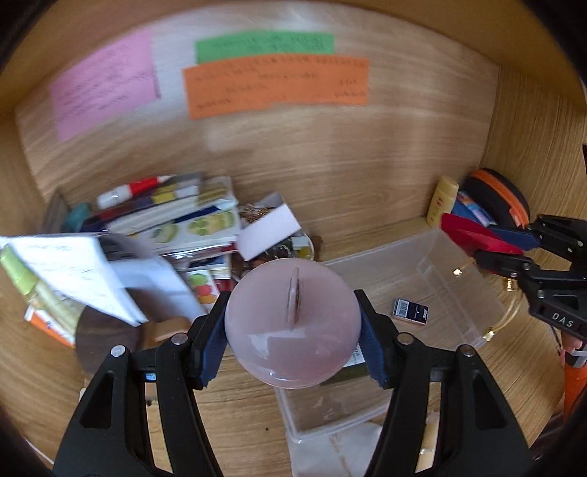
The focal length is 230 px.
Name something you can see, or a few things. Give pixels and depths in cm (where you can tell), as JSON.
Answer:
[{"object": "round pink jar", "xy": [294, 330], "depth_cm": 7.5}, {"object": "clear plastic box", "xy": [462, 294]}, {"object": "small black card", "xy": [411, 312], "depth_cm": 24.6}, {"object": "pouch", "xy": [473, 235], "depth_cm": 13.5}]

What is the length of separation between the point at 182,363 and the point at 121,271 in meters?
0.14

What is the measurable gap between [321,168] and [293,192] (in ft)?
0.16

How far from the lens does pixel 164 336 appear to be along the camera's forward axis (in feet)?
0.52

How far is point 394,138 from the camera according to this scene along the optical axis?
0.907 feet

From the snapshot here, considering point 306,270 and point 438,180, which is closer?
point 306,270

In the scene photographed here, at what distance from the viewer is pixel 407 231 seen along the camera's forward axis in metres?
0.37

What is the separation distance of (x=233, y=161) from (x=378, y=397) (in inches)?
12.38

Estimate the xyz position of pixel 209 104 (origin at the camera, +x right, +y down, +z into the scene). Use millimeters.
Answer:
(-87, -138, 194)

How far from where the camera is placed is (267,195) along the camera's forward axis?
289mm

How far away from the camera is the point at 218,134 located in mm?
221

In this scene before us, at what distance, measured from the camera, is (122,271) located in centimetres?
14.7

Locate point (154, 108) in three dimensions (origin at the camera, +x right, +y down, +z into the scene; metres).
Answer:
(-0.146, -0.136, 0.175)

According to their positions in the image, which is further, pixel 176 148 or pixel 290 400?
pixel 176 148

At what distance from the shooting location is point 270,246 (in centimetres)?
24.4

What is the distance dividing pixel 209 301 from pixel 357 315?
0.584 feet

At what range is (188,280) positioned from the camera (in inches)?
7.56

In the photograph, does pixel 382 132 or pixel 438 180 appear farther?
pixel 438 180
